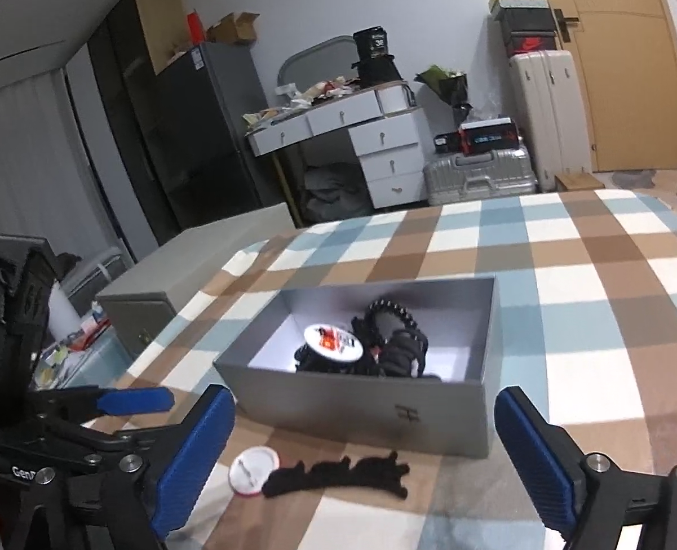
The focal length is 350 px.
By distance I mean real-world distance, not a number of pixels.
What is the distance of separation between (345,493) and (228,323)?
0.995ft

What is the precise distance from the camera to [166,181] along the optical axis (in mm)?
2389

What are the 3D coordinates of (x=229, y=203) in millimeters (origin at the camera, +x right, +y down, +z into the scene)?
(-725, -479, 2203)

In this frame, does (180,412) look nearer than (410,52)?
Yes

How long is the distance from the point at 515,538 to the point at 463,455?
6.2cm

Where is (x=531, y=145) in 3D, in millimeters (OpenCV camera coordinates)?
(899, -630, 1387)

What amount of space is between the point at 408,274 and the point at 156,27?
109.41 inches

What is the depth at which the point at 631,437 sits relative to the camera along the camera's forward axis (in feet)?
0.421

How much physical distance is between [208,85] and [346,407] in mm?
2174

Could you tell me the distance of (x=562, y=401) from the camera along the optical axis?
0.175 m

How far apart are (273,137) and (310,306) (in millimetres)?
1817

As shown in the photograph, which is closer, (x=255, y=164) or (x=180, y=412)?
(x=180, y=412)

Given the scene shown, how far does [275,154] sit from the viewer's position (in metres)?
2.025

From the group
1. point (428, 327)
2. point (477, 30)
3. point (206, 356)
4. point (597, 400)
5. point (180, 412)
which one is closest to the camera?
point (597, 400)

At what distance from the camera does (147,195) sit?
2.569 meters

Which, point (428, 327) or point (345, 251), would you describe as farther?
point (345, 251)

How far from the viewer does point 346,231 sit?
0.597 m

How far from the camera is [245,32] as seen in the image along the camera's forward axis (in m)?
1.921

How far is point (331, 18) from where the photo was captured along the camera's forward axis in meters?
1.781

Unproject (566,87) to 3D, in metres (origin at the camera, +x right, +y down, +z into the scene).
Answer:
(0.980, -0.853, 1.129)

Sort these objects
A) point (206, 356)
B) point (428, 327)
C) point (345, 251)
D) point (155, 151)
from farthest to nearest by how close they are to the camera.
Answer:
point (155, 151)
point (345, 251)
point (206, 356)
point (428, 327)

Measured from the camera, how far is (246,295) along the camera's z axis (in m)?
0.493

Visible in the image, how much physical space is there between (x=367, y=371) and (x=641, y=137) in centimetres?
234.2
